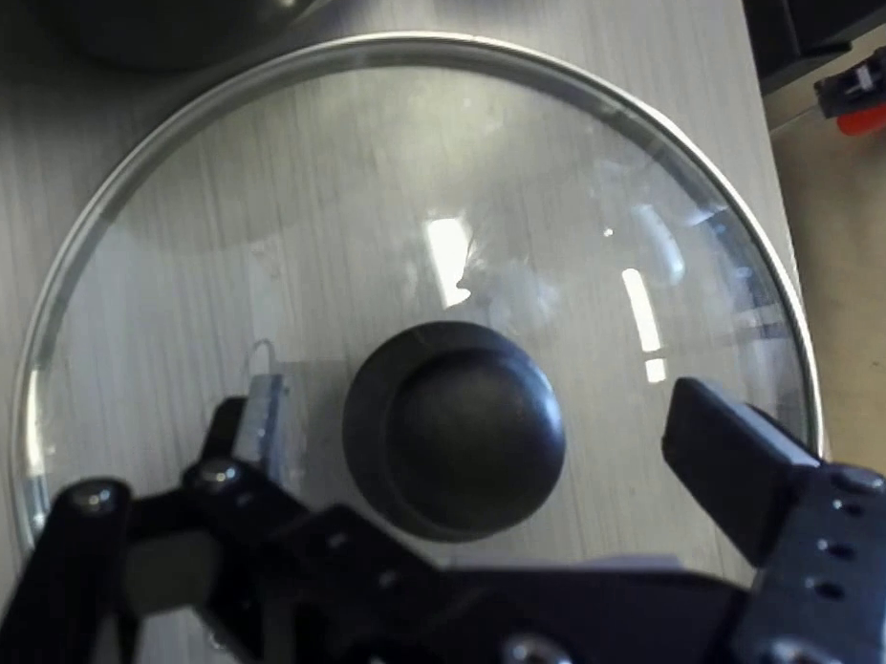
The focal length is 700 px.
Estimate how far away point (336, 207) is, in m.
0.233
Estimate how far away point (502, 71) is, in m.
0.239
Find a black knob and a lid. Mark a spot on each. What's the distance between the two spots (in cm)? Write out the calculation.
Black knob: pixel (452, 412), depth ≈ 17.6 cm
Lid: pixel (419, 240), depth ≈ 23.3 cm
Offset across the image ≈ 5.0 cm
Depth offset = 23.3 - 17.6 = 5.7 cm
Straight-line distance = sqrt(offset across the image^2 + depth offset^2) = sqrt(5.0^2 + 5.7^2) = 7.6 cm
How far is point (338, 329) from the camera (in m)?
0.229
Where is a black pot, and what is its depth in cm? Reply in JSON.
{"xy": [146, 22], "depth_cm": 21.7}
